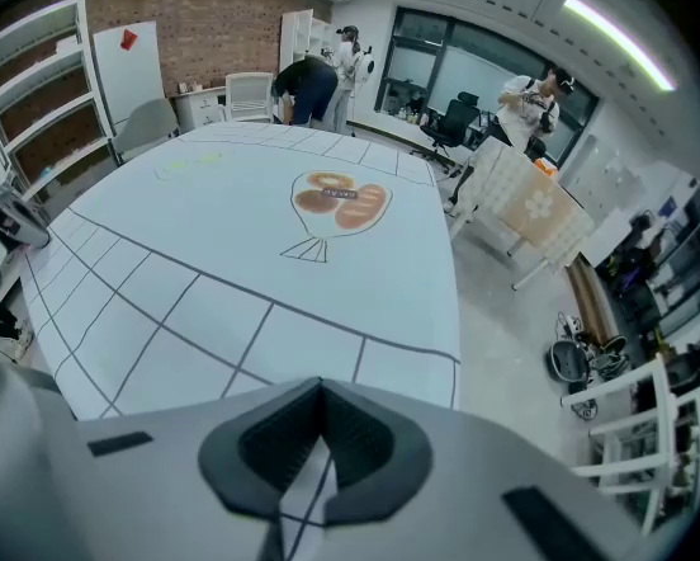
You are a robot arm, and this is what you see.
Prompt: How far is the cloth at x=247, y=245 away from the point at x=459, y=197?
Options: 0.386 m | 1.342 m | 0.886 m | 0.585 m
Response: 1.342 m

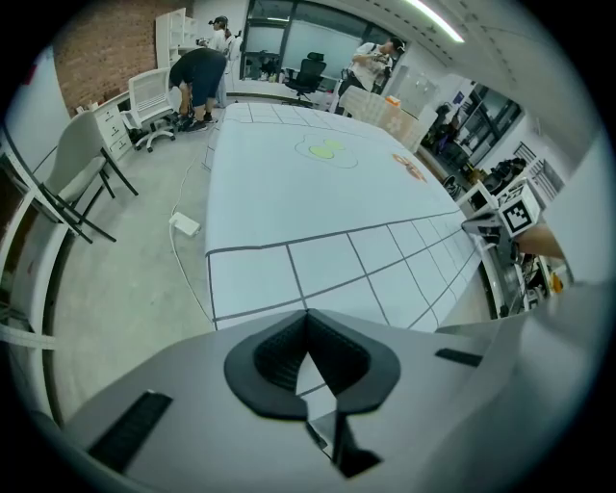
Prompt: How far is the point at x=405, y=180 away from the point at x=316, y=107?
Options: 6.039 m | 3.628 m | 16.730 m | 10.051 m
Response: 3.628 m

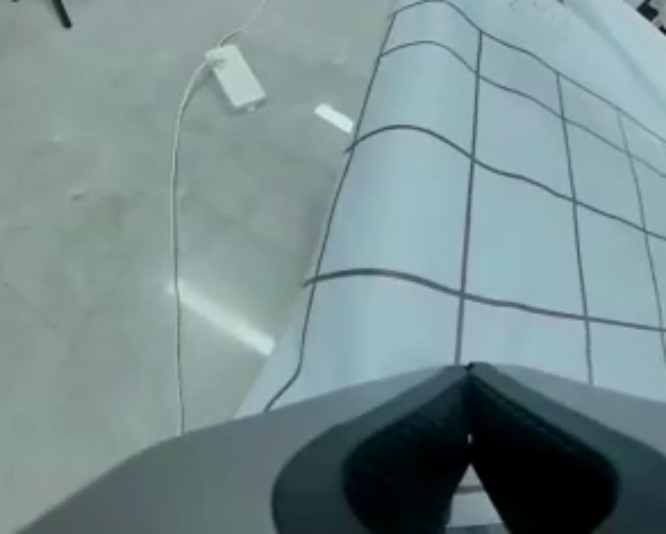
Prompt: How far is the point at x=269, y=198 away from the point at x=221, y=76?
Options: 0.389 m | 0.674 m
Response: 0.389 m

